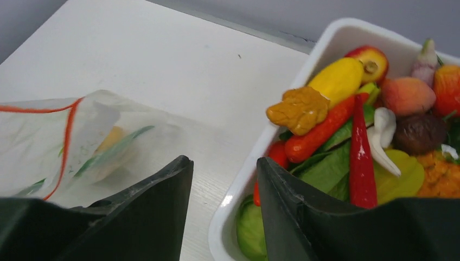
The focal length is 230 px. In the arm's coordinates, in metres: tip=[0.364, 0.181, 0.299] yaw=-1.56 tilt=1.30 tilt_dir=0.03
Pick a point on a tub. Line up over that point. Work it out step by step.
Tub: pixel (228, 218)
Going straight down, the gripper lands at: (232, 194)
Offset right in the picture ~ -0.005 m
Offset up in the picture ~ -0.027 m
Picture right, in the arm's axes = (cos(yaw), sin(yaw)) = (cos(-1.56), sin(-1.56)) = (0.011, -1.000)
Picture up, in the arm's axes = (-sin(yaw), cos(yaw)) = (1.000, 0.011)
Move = offset right * picture right + offset up * picture up = -0.005 * (0.011, -1.000) + (-0.027) * (1.000, 0.011) = (-0.027, 0.005) m
Goal = tip + move = (0.364, 0.181) + (-0.027, 0.005) = (0.337, 0.186) m
Distance to move = sqrt((-0.027)**2 + 0.005**2) = 0.027 m
Lined up to begin with (within 0.02 m)? 0.027 >= 0.02, so no
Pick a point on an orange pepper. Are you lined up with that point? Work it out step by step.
Orange pepper: pixel (317, 132)
Going straight down, the gripper lands at: (232, 194)
Offset right in the picture ~ 0.115 m
Offset up in the picture ~ 0.081 m
Picture right, in the arm's axes = (cos(yaw), sin(yaw)) = (cos(-1.56), sin(-1.56)) = (0.011, -1.000)
Picture up, in the arm's axes = (-sin(yaw), cos(yaw)) = (1.000, 0.011)
Move = offset right * picture right + offset up * picture up = 0.115 * (0.011, -1.000) + 0.081 * (1.000, 0.011) = (0.082, -0.114) m
Goal = tip + move = (0.364, 0.181) + (0.082, -0.114) = (0.446, 0.067) m
Distance to move = sqrt(0.082**2 + (-0.114)**2) = 0.140 m
Lined up (within 0.02 m)? 0.140 >= 0.02, so no
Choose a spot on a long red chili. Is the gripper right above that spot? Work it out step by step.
Long red chili: pixel (361, 152)
Going straight down, the gripper lands at: (232, 194)
Offset right in the picture ~ 0.165 m
Offset up in the picture ~ 0.051 m
Picture right, in the arm's axes = (cos(yaw), sin(yaw)) = (cos(-1.56), sin(-1.56)) = (0.011, -1.000)
Picture up, in the arm's axes = (-sin(yaw), cos(yaw)) = (1.000, 0.011)
Move = offset right * picture right + offset up * picture up = 0.165 * (0.011, -1.000) + 0.051 * (1.000, 0.011) = (0.053, -0.164) m
Goal = tip + move = (0.364, 0.181) + (0.053, -0.164) = (0.417, 0.017) m
Distance to move = sqrt(0.053**2 + (-0.164)**2) = 0.172 m
Lined up (within 0.02 m)? 0.172 >= 0.02, so no
